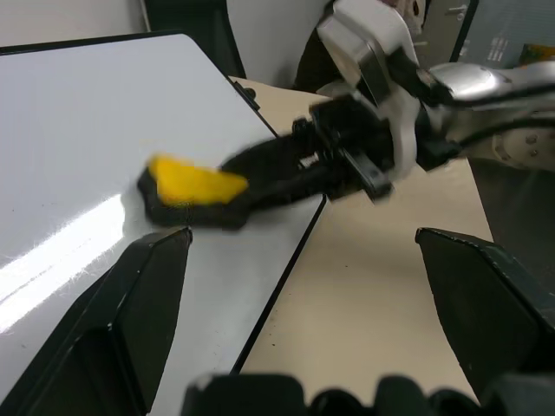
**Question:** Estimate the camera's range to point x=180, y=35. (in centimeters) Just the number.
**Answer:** 29

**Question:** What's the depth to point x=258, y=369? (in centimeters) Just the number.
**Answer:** 18

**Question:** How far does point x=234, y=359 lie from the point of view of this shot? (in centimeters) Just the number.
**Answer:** 18

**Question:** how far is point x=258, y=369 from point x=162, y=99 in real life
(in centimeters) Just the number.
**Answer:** 19

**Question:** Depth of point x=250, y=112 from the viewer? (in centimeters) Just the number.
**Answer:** 31

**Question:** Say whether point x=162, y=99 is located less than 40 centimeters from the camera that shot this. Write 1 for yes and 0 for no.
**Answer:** 1

